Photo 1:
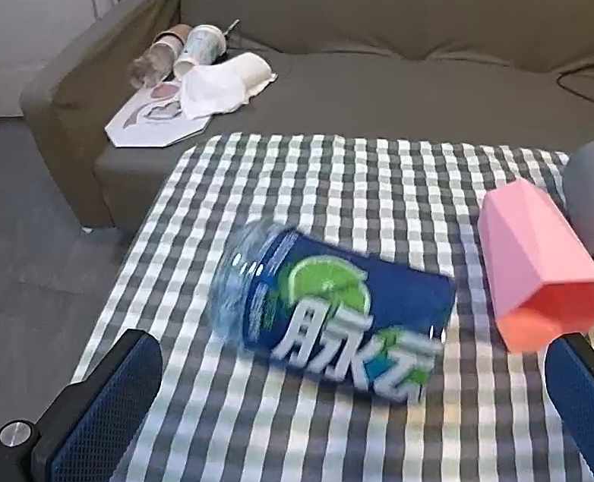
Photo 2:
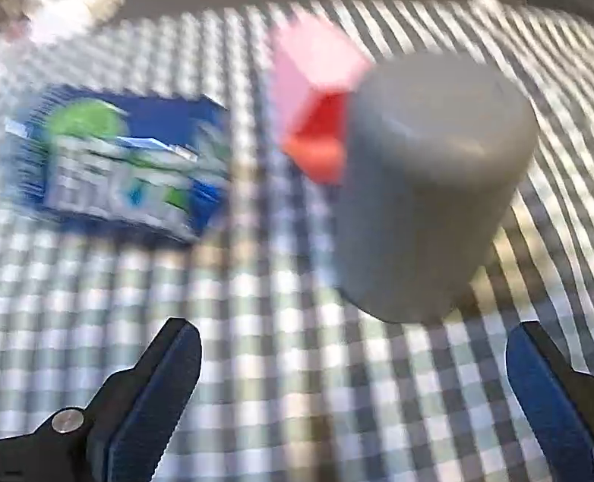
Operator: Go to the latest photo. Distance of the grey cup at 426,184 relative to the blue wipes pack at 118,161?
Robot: Roughly 12.6 centimeters.
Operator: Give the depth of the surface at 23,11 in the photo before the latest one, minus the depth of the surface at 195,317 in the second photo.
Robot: 102.2 centimeters.
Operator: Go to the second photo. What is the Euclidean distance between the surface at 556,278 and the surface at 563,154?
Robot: Roughly 10.7 centimeters.
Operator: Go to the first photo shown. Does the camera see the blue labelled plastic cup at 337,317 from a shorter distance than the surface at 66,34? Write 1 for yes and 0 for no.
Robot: 1
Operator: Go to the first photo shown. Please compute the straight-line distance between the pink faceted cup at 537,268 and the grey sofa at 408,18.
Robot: Roughly 91.9 centimeters.
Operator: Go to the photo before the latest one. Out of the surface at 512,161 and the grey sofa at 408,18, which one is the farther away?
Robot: The grey sofa at 408,18.
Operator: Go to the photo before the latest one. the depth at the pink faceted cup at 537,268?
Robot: Roughly 21.2 centimeters.
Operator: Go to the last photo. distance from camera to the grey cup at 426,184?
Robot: Roughly 13.7 centimeters.
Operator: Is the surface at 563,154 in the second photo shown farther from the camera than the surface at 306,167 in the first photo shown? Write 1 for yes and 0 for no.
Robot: 0
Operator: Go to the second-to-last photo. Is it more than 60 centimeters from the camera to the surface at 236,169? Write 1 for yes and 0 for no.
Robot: 0
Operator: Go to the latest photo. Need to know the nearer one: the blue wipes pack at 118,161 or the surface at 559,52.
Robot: The blue wipes pack at 118,161.
